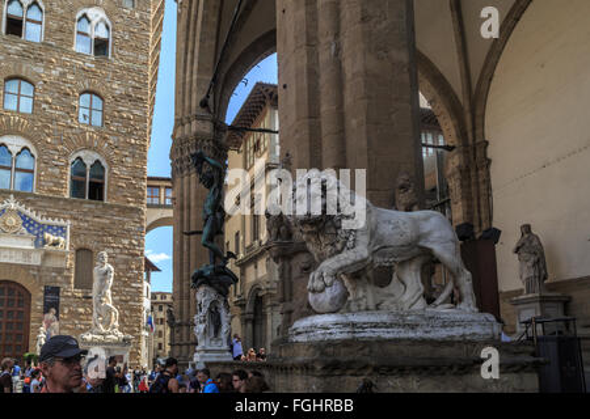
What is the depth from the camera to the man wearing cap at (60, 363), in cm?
266.5
